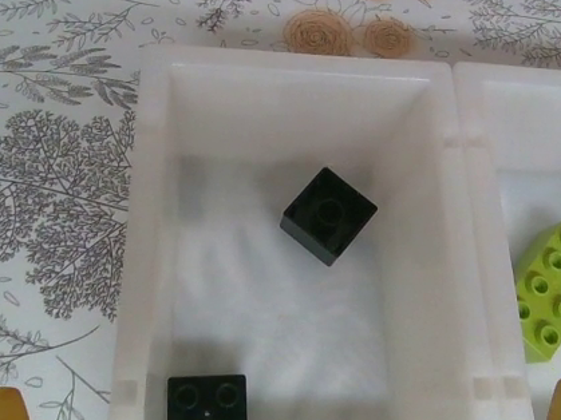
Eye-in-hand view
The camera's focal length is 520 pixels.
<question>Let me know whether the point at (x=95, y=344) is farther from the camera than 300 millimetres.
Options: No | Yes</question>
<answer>No</answer>
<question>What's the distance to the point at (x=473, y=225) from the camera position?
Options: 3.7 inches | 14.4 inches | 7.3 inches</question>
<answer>7.3 inches</answer>
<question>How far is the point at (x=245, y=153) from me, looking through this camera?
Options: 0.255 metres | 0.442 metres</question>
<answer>0.255 metres</answer>
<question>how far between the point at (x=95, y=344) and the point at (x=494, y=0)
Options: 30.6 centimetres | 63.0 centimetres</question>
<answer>30.6 centimetres</answer>
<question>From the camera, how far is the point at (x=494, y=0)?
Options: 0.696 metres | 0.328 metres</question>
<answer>0.328 metres</answer>
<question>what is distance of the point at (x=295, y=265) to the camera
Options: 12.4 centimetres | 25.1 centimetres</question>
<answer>25.1 centimetres</answer>
